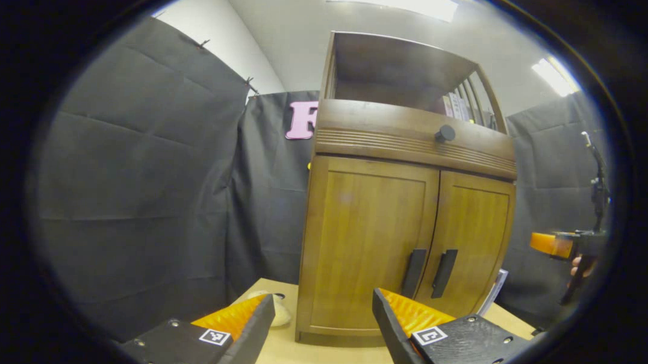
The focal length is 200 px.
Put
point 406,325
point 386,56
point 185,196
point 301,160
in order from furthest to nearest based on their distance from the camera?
point 301,160 > point 185,196 > point 386,56 > point 406,325

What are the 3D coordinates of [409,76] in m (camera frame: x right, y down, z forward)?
(0.377, -0.538, 0.674)

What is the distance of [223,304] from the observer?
0.916 m

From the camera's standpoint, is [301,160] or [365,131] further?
[301,160]

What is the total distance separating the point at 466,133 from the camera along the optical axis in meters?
0.405

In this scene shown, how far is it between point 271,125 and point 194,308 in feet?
4.755

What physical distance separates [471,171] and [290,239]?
98.2 centimetres

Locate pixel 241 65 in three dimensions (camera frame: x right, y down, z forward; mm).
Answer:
(-698, -1169, 1272)

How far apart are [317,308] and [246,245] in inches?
32.32

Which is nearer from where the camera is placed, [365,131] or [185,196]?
[365,131]

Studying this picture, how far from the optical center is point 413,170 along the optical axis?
1.337 feet

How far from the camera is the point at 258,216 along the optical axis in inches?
42.97

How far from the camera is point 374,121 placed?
0.430 metres

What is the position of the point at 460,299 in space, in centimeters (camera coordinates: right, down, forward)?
(39.9, 36.7, 34.3)

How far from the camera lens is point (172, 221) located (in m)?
0.746

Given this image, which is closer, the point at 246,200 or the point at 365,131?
the point at 365,131

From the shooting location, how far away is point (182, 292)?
0.675m

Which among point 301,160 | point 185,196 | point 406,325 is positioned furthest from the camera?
point 301,160

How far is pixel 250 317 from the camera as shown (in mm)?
77

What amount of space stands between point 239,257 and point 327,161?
1.002 meters

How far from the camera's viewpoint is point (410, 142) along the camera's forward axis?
41.5 cm

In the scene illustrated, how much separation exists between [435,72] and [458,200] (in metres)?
0.646

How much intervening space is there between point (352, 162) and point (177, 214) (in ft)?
3.069
